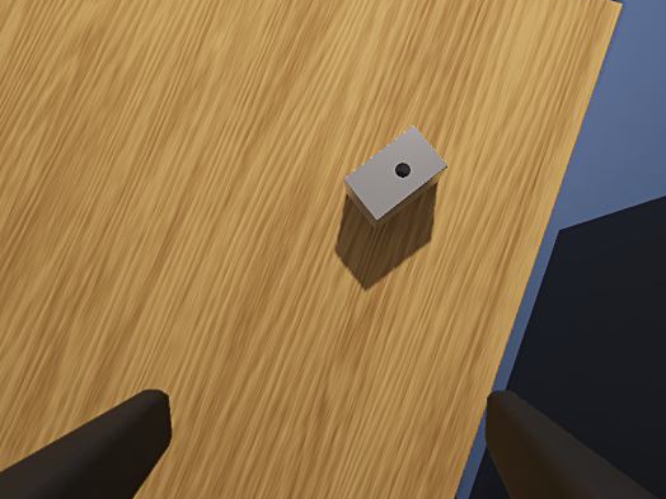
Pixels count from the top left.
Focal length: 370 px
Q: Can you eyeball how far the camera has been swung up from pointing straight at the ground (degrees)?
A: 8
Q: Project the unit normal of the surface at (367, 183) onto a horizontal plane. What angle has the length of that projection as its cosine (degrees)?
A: 90
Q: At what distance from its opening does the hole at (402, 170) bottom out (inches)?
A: 0.9
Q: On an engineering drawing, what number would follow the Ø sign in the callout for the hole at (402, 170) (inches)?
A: 0.5
